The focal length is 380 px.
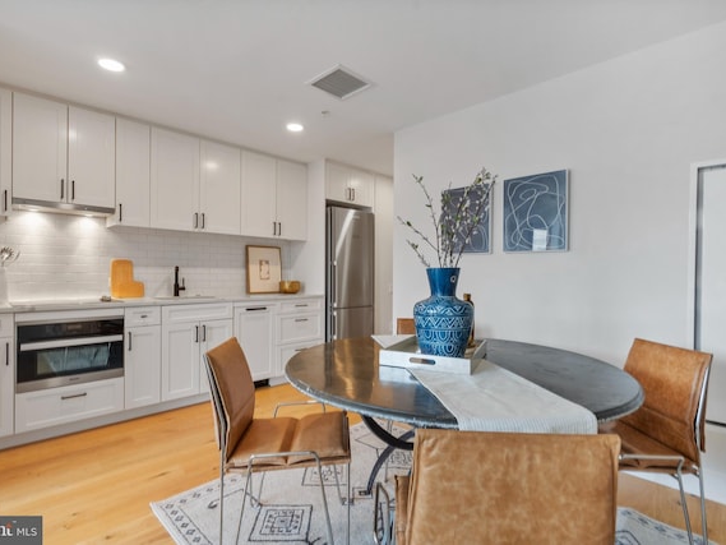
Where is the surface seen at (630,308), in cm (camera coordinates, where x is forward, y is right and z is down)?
(224, 158, 21)

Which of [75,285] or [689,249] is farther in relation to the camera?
[75,285]

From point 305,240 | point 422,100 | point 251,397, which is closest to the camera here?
point 251,397

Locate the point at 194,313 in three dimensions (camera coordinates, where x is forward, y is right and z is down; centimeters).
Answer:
(339, -151, 37)

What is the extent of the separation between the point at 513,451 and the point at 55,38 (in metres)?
3.00

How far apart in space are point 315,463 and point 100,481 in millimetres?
1574

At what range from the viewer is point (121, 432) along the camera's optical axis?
286 centimetres

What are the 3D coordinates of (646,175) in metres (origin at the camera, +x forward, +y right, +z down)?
(2.20, 1.64, -0.56)

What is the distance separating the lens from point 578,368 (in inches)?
59.3

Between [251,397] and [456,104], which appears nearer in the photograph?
[251,397]

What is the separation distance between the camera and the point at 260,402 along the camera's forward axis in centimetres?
351

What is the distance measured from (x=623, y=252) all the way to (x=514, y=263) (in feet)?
2.15

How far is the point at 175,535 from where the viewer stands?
1.69 m

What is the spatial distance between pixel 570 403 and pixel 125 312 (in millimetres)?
3141

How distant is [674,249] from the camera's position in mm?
2103

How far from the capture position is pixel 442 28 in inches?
80.8

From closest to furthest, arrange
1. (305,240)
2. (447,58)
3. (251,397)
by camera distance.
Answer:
(251,397)
(447,58)
(305,240)

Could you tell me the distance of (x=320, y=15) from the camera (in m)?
1.95

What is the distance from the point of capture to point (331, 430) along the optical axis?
5.45ft

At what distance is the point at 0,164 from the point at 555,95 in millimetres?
3876

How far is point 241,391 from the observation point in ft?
5.50

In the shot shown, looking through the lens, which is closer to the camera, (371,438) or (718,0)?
(718,0)

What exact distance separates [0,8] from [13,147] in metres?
1.14
